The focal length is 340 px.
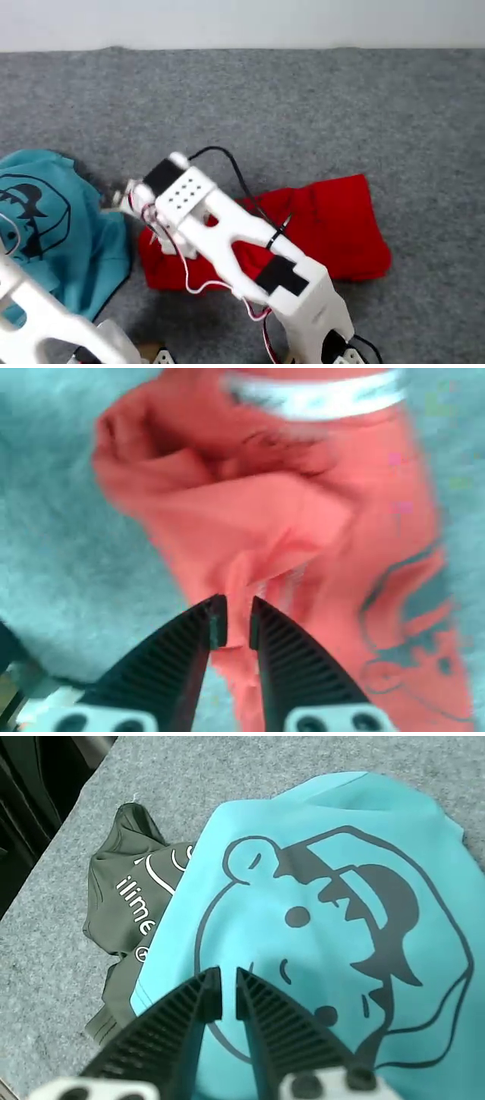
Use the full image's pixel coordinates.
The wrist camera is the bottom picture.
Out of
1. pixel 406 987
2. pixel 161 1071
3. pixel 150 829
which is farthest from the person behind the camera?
pixel 150 829

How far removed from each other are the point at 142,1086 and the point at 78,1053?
0.842 feet

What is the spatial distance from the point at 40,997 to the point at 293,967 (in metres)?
0.271

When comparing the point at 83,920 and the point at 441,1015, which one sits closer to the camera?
the point at 441,1015

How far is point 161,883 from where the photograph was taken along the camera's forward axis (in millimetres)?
263

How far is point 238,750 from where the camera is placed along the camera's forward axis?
1.052 feet

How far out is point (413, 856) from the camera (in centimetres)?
17.3

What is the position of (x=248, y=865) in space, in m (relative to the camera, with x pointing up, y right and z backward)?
(0.025, 0.003, -0.158)

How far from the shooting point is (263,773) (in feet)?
1.006

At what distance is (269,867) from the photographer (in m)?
0.157

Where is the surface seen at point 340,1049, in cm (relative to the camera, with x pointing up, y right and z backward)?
(-3.2, 2.5, -8.6)

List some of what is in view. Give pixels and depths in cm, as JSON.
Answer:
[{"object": "dark grey-green shirt", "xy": [130, 895], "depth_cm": 27.5}, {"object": "teal shirt", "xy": [341, 964], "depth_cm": 14.6}]

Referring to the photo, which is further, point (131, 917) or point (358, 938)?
point (131, 917)

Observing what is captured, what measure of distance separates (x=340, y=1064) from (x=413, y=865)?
0.126 metres

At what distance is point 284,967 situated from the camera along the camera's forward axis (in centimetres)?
14.4

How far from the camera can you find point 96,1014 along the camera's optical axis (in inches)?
11.56

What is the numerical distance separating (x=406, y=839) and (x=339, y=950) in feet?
0.242

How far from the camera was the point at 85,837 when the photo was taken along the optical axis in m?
0.347
